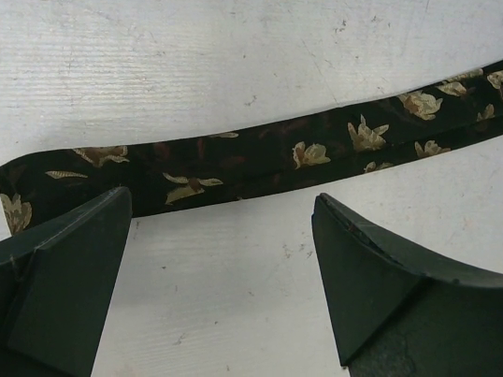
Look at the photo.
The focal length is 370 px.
Operator: How big is the gap between the gripper tips and the fabric located at [481, 105]?
A: 100 mm B: 47 mm C: 22 mm D: 214 mm
Robot: D
